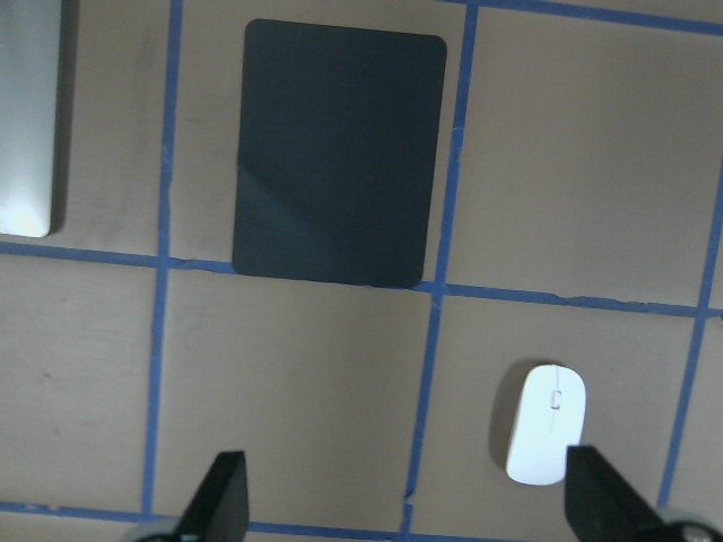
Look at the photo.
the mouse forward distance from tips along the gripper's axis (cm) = 29.7
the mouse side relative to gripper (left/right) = right
